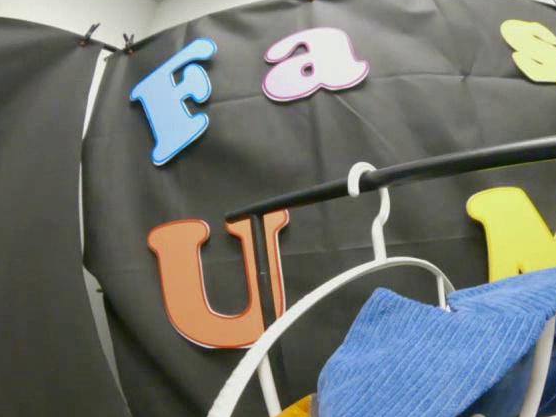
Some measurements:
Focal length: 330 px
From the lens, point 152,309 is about 60 centimeters away.
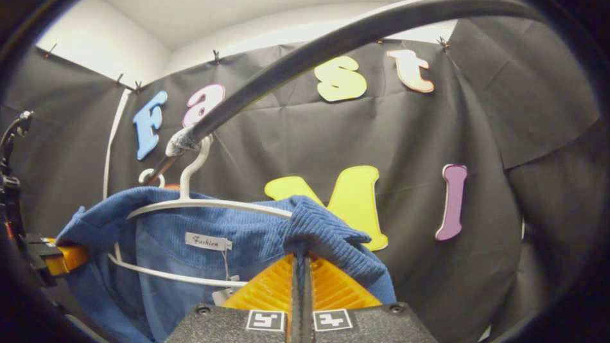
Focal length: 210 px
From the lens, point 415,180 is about 60 centimeters away.
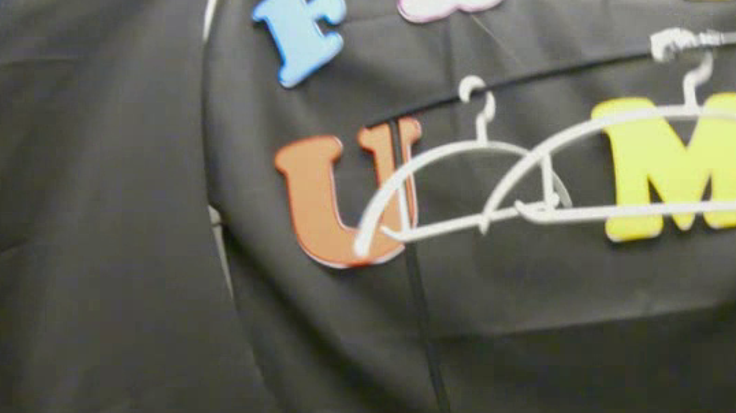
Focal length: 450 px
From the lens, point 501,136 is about 77 centimeters away.
